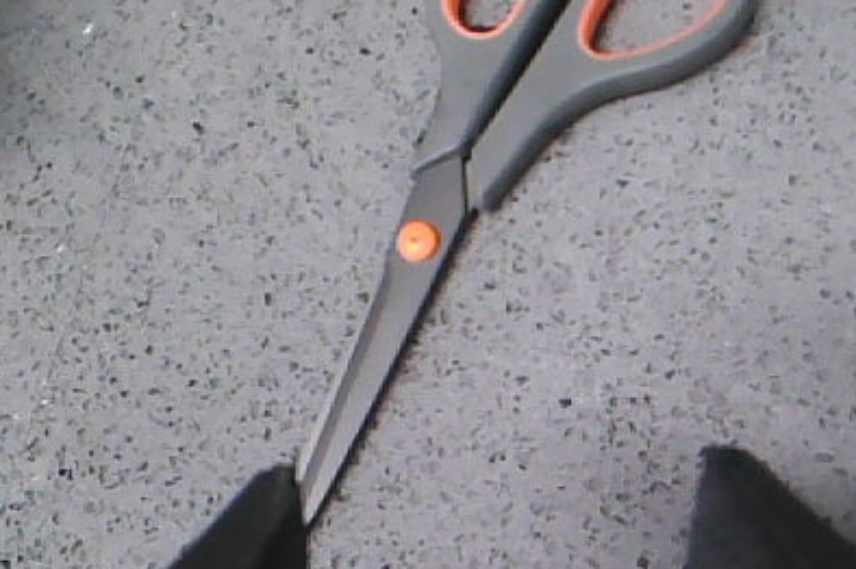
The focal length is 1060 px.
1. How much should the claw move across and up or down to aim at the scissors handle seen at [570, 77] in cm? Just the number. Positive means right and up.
+1.8, +1.8
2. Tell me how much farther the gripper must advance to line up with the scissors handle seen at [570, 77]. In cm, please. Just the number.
16.5
